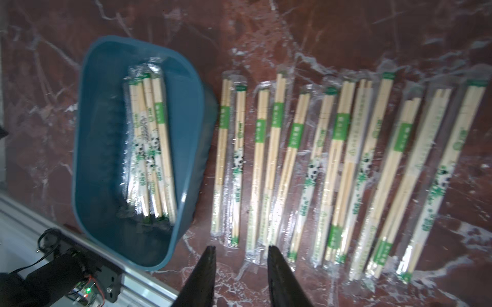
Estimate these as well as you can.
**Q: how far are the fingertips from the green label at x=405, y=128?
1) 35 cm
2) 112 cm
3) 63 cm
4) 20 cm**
4

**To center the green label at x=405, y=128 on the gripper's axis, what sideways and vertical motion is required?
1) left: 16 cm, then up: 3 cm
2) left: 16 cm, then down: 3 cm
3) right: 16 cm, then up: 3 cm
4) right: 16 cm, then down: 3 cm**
3

